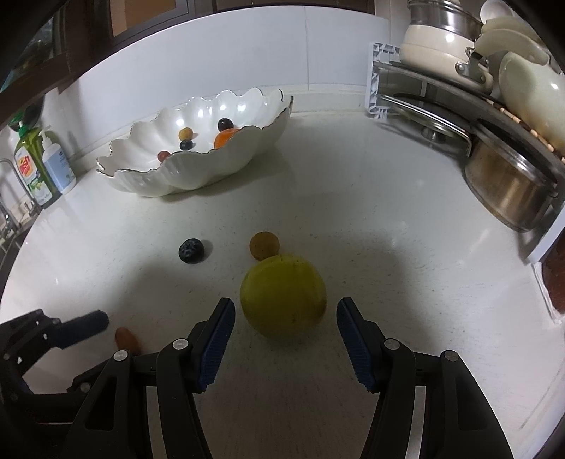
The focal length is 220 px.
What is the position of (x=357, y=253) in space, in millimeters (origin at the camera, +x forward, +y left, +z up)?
(165, -56, -9)

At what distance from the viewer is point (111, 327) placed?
0.128 meters

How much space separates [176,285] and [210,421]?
10.5 centimetres

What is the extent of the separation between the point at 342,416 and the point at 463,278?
0.485 feet

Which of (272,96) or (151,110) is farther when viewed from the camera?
(151,110)

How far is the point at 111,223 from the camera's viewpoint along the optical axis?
0.699 feet

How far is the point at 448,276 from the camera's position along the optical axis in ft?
0.471

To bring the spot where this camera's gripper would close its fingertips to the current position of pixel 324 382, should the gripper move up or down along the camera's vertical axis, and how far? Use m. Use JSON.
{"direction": "down", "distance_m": 0.045}

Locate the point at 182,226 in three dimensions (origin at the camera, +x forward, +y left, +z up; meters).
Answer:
(0.197, 0.102, 0.016)

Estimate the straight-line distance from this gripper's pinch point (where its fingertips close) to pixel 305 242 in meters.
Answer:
0.061

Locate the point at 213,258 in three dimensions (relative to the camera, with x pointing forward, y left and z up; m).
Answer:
(0.169, 0.059, -0.013)

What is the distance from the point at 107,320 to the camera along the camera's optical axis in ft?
0.430

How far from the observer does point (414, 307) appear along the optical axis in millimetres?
132

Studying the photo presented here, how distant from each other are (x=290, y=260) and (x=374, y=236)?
0.314 ft

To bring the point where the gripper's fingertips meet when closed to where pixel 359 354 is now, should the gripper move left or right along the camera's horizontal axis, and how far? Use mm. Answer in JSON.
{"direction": "right", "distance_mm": 26}

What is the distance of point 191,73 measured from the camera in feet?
0.988

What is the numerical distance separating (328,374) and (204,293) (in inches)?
4.00

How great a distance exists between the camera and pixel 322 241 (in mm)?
175

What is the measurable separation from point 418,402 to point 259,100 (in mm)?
417

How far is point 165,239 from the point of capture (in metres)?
0.188

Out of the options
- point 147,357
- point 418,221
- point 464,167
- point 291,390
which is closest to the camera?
point 147,357

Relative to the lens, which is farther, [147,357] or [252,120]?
[252,120]

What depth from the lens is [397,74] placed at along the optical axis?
1.010ft

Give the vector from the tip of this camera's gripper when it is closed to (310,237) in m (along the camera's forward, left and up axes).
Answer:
(0.050, -0.019, 0.041)

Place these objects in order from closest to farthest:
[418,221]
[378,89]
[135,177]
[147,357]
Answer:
[147,357], [135,177], [418,221], [378,89]

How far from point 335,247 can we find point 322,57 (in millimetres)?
401

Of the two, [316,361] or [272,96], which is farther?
[272,96]
